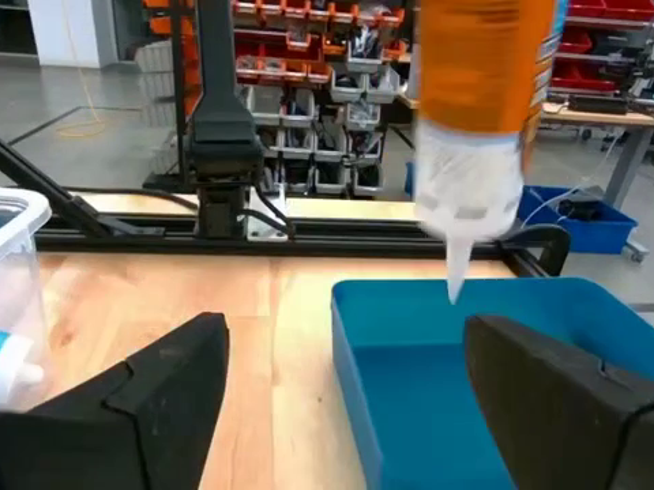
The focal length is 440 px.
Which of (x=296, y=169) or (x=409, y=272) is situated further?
(x=296, y=169)

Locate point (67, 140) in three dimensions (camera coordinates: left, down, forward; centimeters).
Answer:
(186.4, -74.8, 303.8)

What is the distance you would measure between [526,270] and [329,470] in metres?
0.353

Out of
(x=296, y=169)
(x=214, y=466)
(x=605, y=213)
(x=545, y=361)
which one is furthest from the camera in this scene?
(x=605, y=213)

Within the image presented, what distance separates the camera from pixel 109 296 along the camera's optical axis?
1.410 ft

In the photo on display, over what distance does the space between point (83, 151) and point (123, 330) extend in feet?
9.645

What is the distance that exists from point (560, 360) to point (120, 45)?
569.9 cm

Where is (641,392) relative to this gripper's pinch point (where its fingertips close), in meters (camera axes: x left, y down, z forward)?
(-0.041, 0.002, -0.045)

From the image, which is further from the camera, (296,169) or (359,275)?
(296,169)

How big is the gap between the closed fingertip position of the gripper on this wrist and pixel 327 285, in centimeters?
37.4

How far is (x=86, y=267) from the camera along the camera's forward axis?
0.469 m

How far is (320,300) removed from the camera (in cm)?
45.5

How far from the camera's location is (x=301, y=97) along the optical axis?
204.0cm

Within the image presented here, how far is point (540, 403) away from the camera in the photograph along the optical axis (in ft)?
0.251

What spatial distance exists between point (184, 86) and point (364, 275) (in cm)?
207.9

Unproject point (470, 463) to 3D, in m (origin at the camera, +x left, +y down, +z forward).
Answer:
(-0.098, 0.150, 0.303)

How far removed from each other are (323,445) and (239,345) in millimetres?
122

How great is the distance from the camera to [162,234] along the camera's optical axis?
50.6 cm

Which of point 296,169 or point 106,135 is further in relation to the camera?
point 106,135

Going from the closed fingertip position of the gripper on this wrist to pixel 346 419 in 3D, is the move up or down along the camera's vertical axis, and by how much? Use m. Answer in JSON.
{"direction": "down", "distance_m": 0.110}

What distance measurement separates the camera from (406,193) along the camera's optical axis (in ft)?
9.289

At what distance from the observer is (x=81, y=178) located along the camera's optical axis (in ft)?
8.103

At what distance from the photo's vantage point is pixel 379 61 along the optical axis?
74.66 inches

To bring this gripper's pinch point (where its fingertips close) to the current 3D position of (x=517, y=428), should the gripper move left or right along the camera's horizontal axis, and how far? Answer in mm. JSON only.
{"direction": "right", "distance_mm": 31}

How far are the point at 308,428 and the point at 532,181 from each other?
3.221 metres

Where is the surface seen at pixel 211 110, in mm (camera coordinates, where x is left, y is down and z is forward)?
(125, -145, 469)

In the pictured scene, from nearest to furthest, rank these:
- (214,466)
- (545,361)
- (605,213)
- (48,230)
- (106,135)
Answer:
(545,361) → (214,466) → (48,230) → (605,213) → (106,135)
